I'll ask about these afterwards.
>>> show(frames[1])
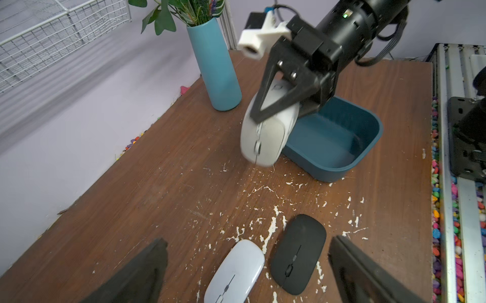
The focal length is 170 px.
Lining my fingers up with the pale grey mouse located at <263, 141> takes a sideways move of 21 mm to the right.
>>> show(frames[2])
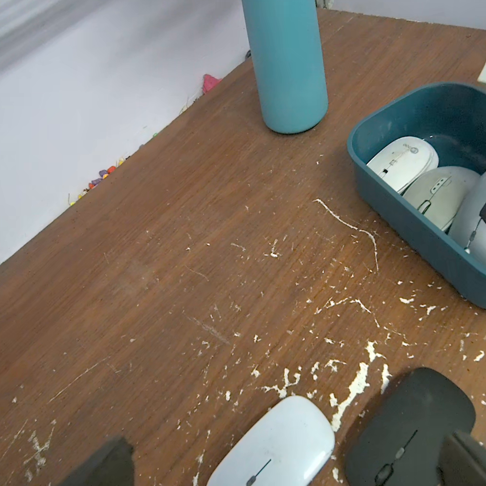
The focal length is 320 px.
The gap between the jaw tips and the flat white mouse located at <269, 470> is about 172 mm.
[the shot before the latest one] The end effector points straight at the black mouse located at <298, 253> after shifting 83 mm to the right and 165 mm down.
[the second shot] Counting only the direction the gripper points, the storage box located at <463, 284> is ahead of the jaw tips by 183 mm.
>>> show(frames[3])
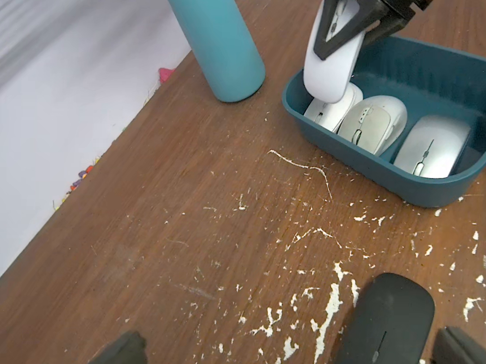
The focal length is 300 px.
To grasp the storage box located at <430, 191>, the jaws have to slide right.
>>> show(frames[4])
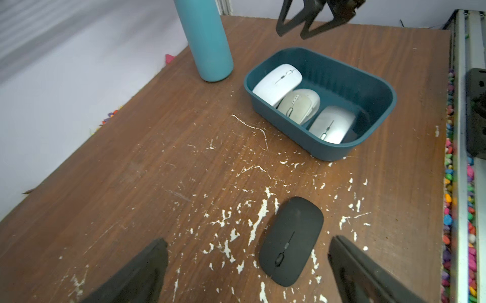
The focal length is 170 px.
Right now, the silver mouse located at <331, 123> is 272 mm from the gripper tips.
